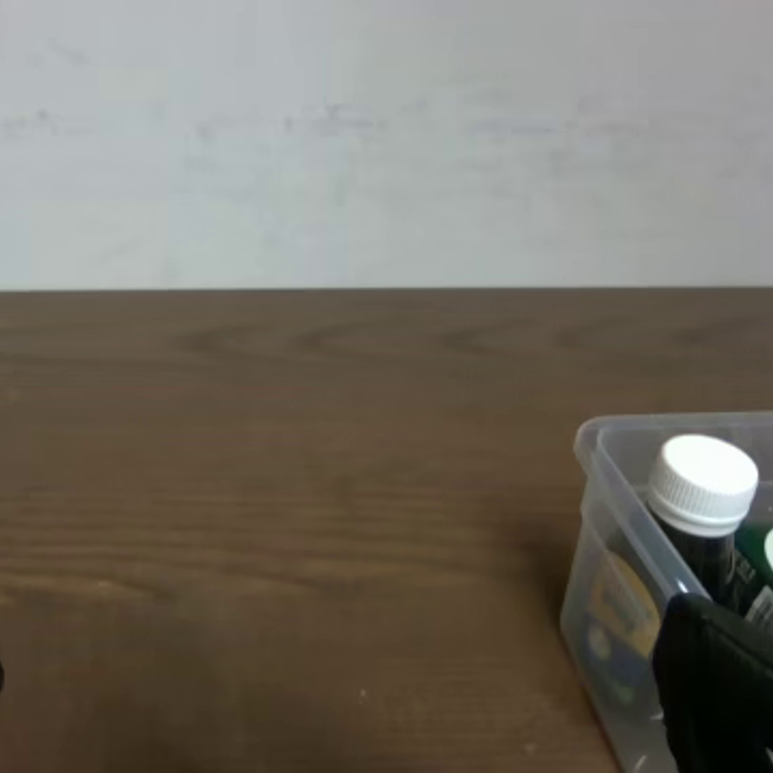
the capped bottle near <703, 492> depth (from camera) - 221 mm
the capped bottle near <703, 492> left or right of hand - right
